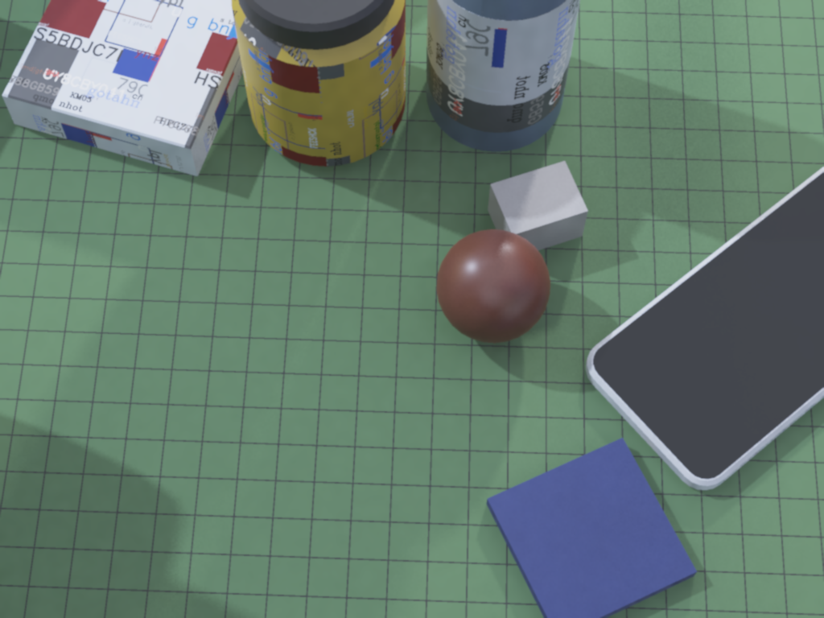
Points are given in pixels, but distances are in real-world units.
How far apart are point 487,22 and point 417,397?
143 mm

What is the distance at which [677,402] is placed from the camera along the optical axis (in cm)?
57.0

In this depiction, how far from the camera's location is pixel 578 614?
538mm

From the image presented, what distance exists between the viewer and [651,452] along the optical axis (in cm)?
57.0

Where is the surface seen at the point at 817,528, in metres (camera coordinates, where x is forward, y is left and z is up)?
(0.558, -0.148, -0.080)

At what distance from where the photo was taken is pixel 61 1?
2.057 feet

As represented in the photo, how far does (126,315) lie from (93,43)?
11.4cm

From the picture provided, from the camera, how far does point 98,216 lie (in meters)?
0.611

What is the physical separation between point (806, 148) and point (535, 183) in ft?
0.391

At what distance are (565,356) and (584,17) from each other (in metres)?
0.158

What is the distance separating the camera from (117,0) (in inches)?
24.70

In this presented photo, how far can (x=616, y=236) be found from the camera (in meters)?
0.608

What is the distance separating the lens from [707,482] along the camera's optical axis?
0.558 metres

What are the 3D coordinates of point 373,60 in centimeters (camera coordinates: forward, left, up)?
(55.9, 1.4, 9.1)

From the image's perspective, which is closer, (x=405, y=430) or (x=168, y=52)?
(x=405, y=430)

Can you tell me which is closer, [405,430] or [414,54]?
[405,430]
